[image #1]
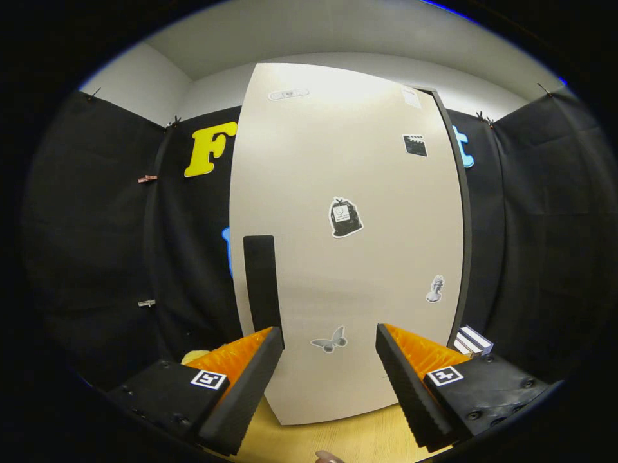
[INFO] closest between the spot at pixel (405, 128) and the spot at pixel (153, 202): The spot at pixel (405, 128)
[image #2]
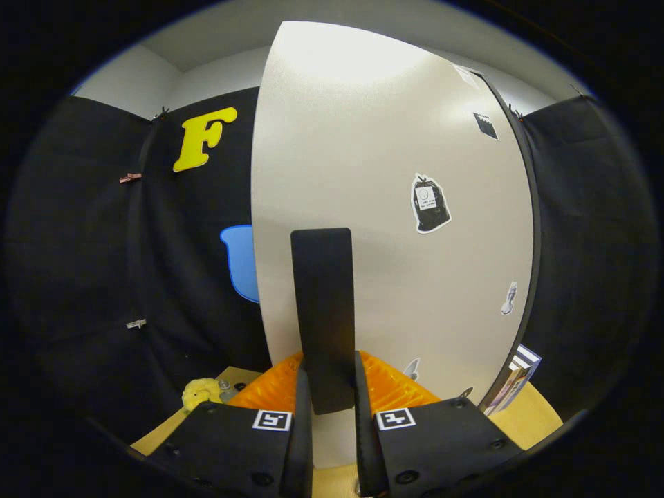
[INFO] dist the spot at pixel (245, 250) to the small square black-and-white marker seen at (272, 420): 69.9 cm
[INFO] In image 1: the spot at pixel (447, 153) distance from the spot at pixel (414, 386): 35.5 cm
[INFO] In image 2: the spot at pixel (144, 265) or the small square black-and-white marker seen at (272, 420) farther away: The spot at pixel (144, 265)
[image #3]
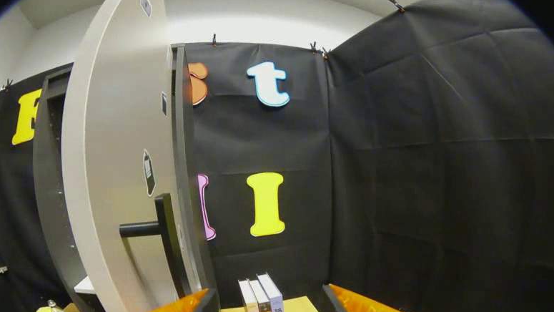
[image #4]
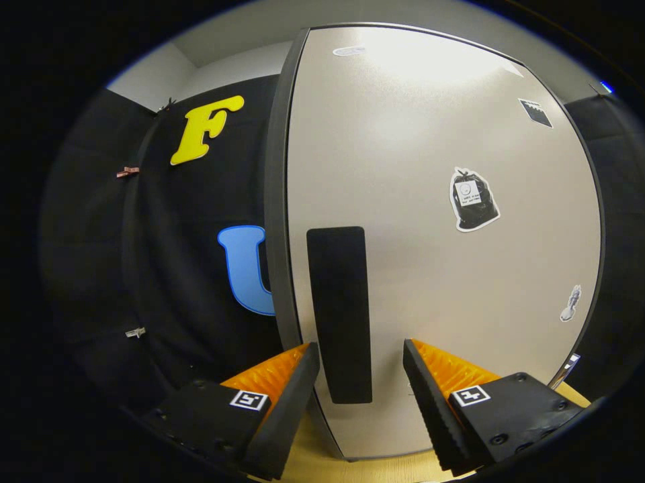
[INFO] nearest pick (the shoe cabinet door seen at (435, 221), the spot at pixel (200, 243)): The shoe cabinet door seen at (435, 221)
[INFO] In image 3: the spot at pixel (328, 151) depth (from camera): 113.4 cm
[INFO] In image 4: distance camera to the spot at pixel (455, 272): 14.3 cm
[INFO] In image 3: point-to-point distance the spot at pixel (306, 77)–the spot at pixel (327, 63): 19.0 cm
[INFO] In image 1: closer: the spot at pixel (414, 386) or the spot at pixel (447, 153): The spot at pixel (414, 386)
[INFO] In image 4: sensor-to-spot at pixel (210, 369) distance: 59.4 cm
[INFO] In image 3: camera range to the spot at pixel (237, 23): 111.5 cm
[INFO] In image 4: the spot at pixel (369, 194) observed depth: 14.9 cm
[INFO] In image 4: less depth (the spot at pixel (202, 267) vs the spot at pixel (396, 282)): The spot at pixel (396, 282)
